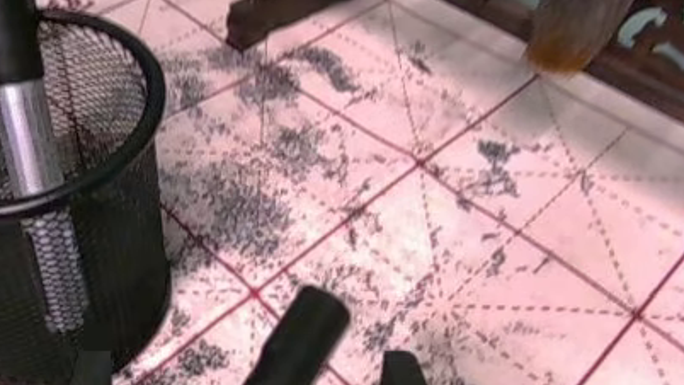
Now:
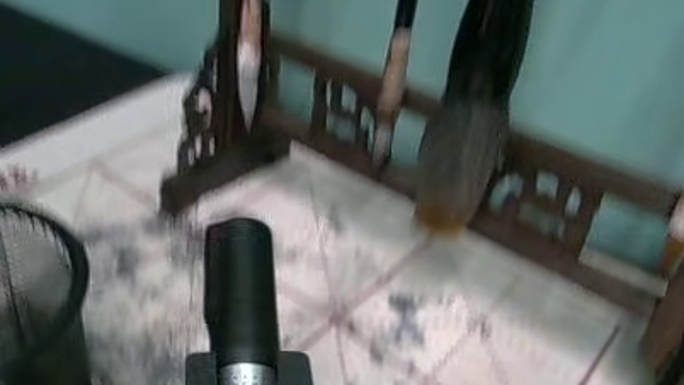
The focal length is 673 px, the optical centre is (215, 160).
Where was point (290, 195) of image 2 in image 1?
[369, 32]
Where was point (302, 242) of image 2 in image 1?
[381, 81]
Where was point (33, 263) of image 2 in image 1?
[97, 82]
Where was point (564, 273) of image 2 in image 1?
out of view
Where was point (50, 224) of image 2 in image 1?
[119, 41]
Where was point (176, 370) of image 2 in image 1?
[245, 208]
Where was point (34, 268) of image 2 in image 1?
[99, 87]
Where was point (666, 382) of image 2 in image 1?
out of view
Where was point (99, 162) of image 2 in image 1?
out of view
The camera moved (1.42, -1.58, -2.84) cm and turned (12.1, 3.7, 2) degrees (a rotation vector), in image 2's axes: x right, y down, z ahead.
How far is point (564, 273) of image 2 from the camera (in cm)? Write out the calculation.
Match in image 1: out of view, so can't triangulate
Estimated depth ≈ 27.4 cm
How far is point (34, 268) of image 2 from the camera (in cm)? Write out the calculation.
Match in image 1: (99, 87)
Lens distortion: small
Corrected for the turn = (99, 87) rotated by (-12.1, -3.7, -2) degrees = (54, 235)
Disparity in y = 235 - 268 = -33 px
Pixels from centre = 235 - 160 = 75 px
Depth = (focal length · move down - pixels from centre · move ahead) / disparity = (673 · (-1.58) - 75 · (-2.84)) / (-33) = (-1063.34 - (-213)) / (-33) = -850.34 / (-33) = 25.8 cm
